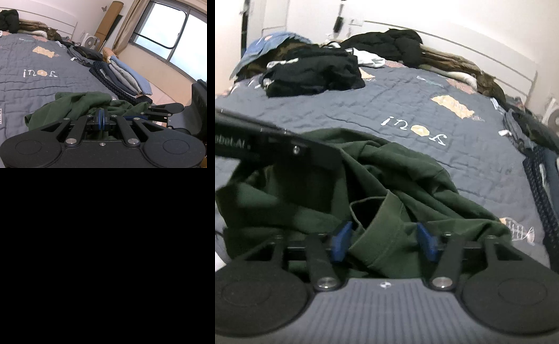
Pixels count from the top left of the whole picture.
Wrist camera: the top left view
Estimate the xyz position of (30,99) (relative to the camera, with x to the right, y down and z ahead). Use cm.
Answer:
(-24.9, 5.3, 29.7)

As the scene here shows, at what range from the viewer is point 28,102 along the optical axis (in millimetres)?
283

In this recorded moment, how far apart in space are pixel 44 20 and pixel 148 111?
1.865m

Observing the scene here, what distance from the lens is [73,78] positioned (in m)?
0.604

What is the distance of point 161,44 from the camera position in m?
1.514

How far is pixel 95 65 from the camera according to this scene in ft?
2.540

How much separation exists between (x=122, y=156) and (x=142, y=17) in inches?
87.38

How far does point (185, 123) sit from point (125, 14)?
7.327ft

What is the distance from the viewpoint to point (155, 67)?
1519mm

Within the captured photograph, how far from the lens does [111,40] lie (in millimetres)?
1994

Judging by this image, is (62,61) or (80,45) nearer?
(62,61)

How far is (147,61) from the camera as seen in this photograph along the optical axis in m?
1.604

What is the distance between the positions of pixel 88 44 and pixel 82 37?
31.2 cm

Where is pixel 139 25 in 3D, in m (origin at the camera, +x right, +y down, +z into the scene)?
(0.683, -1.112, 1.721)

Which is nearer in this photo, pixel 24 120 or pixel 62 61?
pixel 24 120

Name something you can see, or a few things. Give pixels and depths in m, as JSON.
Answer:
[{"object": "bed", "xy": [29, 83], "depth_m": 0.357}, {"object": "white fan", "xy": [89, 41], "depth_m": 1.926}, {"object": "cat", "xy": [53, 34], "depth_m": 1.289}]

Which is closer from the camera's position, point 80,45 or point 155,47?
point 155,47

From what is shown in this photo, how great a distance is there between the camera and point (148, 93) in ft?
2.010
